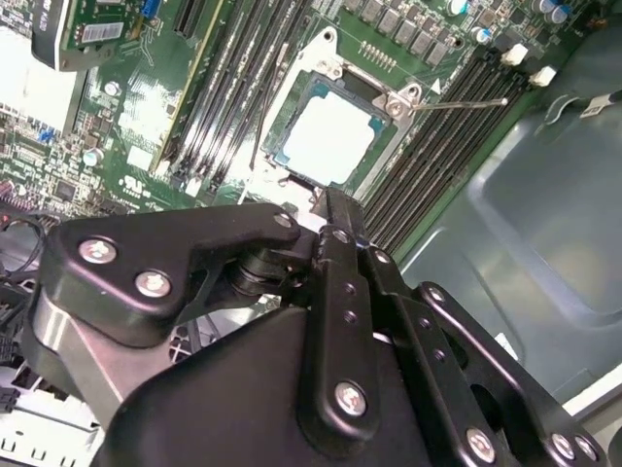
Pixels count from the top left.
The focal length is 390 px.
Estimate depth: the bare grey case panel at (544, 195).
18.8 cm
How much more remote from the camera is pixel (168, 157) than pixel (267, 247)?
11.6 cm
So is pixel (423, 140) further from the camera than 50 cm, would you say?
no
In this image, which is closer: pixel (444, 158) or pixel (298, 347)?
pixel (298, 347)
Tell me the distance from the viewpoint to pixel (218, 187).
24.4 cm
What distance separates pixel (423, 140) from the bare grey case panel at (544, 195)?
7.4 cm
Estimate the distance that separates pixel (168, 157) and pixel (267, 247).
14.4 cm
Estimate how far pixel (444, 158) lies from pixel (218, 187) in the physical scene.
14.2 cm
